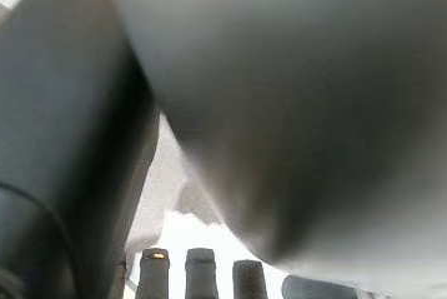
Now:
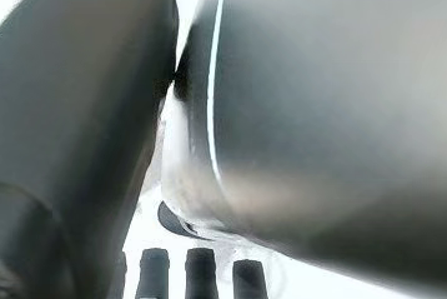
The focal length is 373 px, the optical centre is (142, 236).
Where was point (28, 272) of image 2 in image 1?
on the gripper
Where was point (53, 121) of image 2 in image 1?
moved
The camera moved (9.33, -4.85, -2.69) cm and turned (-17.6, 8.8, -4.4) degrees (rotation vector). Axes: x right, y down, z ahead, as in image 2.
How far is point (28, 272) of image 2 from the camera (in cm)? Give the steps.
Match in image 1: it moves with the camera, so can't triangulate
Depth by eye ≈ 5.1 cm
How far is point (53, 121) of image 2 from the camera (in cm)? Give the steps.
Match in image 1: it moved, so can't triangulate
Depth by eye ≈ 6.0 cm
